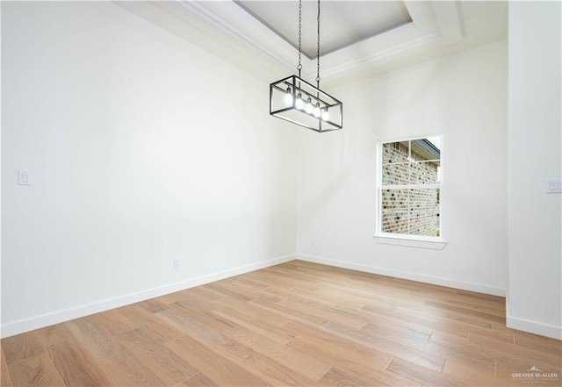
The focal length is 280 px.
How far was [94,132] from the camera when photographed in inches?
105

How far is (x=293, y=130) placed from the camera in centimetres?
512

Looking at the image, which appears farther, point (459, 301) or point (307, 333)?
point (459, 301)

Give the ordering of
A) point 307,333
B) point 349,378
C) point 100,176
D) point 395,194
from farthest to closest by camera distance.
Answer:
point 395,194
point 100,176
point 307,333
point 349,378

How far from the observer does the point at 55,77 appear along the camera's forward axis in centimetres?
246

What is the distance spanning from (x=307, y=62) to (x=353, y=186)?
79.1 inches

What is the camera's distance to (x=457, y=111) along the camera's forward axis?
3555mm

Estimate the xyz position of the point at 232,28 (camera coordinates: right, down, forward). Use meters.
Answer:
(-0.56, -1.89, 3.18)

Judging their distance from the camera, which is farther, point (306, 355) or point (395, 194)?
point (395, 194)

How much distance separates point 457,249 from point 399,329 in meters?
1.74

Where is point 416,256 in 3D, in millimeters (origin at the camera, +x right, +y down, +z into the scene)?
(1858, 866, 3814)

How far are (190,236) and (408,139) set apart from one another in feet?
10.8

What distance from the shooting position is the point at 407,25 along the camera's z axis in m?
3.26

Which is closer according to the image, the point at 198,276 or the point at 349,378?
the point at 349,378

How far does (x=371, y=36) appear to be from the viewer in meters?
3.66

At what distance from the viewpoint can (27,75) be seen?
2.31 m

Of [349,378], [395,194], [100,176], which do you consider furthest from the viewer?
[395,194]

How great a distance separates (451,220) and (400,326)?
1.80 meters

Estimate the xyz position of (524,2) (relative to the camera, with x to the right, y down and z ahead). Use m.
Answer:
(2.06, -1.62, 2.35)

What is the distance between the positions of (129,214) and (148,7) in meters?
2.13

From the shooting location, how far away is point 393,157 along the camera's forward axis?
4.23 m

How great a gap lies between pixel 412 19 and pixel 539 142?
1875mm

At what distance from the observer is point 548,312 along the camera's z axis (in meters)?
2.24
